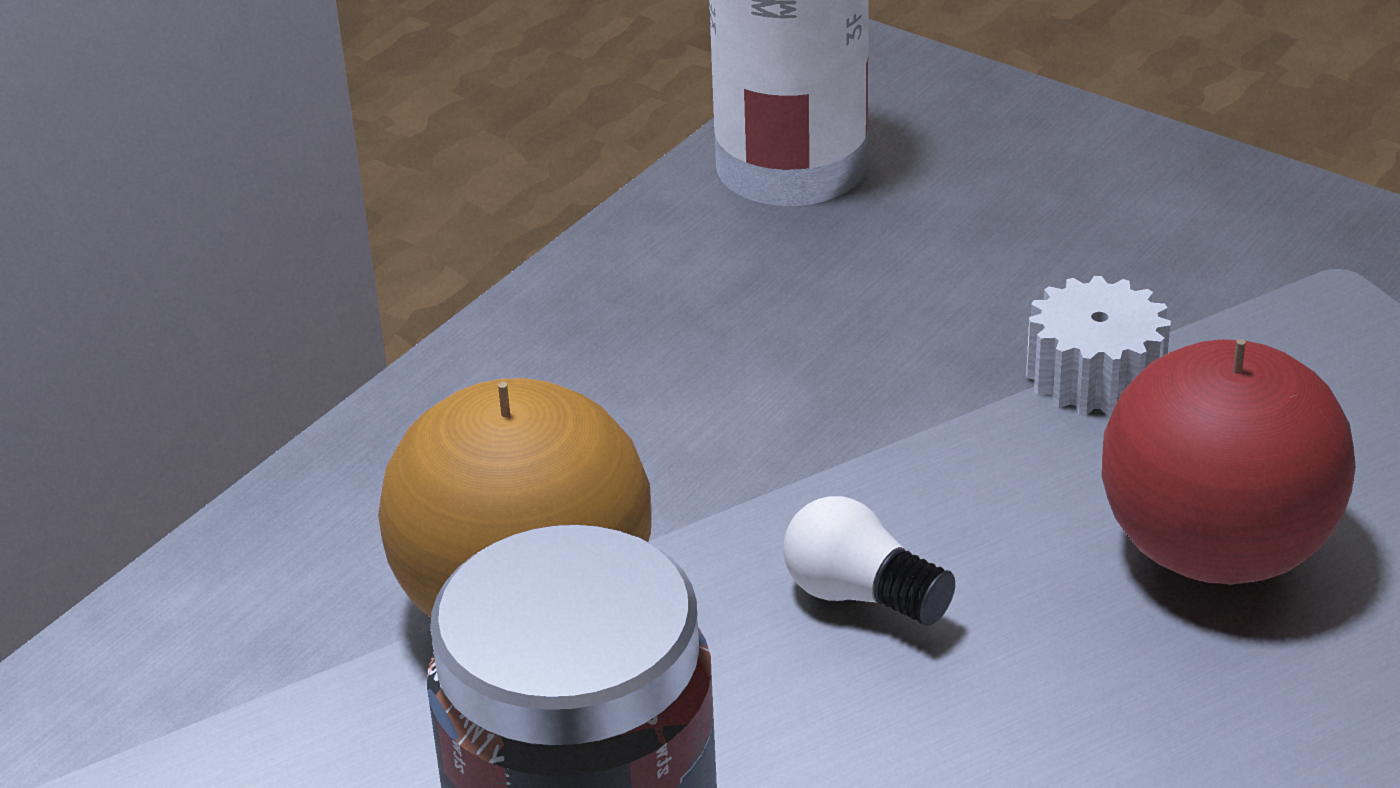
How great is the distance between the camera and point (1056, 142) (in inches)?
36.61

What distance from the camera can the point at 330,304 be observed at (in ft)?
4.233

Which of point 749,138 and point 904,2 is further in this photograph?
point 904,2

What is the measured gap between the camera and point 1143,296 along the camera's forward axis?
0.817 metres

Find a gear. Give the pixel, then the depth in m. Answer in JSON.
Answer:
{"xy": [1093, 342], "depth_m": 0.799}

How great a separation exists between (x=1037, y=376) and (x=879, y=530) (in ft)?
0.349

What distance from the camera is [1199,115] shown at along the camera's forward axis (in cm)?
229.9

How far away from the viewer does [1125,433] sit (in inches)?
28.49

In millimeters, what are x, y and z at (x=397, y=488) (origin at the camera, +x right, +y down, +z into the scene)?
(-82, 26, 707)

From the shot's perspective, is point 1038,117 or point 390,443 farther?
point 1038,117

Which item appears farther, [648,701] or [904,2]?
[904,2]

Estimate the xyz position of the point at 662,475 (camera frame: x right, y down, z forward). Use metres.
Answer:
(-0.011, 0.025, 0.794)

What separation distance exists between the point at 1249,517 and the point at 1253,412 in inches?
1.12

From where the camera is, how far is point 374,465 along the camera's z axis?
0.802m

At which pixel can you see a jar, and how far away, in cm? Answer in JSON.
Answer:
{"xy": [571, 667], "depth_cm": 57.5}

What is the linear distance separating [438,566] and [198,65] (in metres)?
0.517

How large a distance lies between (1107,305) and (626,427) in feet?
0.507

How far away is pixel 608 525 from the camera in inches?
27.59

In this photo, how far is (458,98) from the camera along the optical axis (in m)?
2.366
